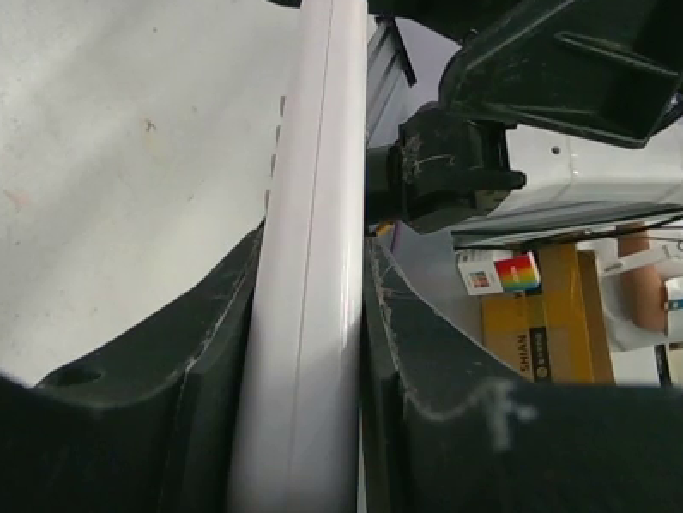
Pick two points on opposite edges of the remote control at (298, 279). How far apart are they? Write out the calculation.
Actual span ≈ 1.6 cm
Endpoints: (256, 278), (361, 282)
Span in the image = √((361 - 256)² + (282 - 278)²) = 105 px
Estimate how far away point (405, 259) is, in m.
0.707
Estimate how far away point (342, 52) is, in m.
0.145
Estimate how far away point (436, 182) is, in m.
0.480
